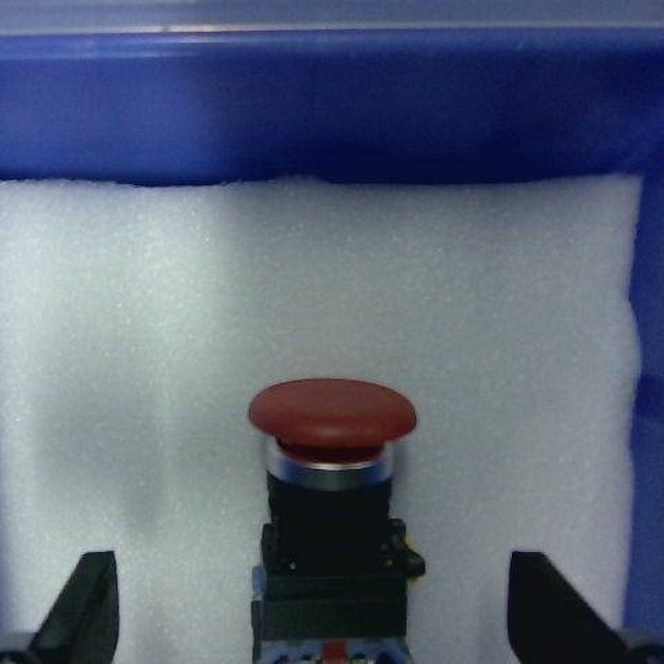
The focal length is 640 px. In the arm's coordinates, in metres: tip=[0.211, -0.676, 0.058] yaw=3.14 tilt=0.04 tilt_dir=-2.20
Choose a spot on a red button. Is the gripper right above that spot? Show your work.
Red button: at (334, 527)
Going straight down, the gripper lands at: (318, 564)
Gap right in the image ≈ 0.003 m
Gap up in the image ≈ 0.015 m
Image right, in the arm's axes = (cos(yaw), sin(yaw)) = (cos(3.14), sin(3.14)) = (-1.000, 0.002)
Image up, in the arm's axes = (-sin(yaw), cos(yaw)) = (-0.002, -1.000)
Move = gap right × image right + gap up × image up = 0.003 × (-1.000, 0.002) + 0.015 × (-0.002, -1.000) = (-0.003, -0.015) m
Target = tip + move = (0.211, -0.676) + (-0.003, -0.015) = (0.208, -0.691) m
Length of the move = √((-0.003)² + (-0.015)²) = 0.015 m
Lined up (within 0.02 m)? 0.015 < 0.02, so yes
